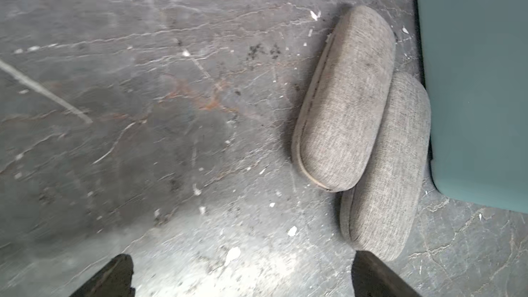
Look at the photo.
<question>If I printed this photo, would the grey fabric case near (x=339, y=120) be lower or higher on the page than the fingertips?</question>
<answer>The grey fabric case near (x=339, y=120) is higher in the photo.</answer>
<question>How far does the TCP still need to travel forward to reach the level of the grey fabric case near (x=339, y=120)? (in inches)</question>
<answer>About 3.9 inches, forward only.</answer>
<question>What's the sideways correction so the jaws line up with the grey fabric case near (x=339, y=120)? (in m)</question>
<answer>It's 0.070 meters to the right.</answer>
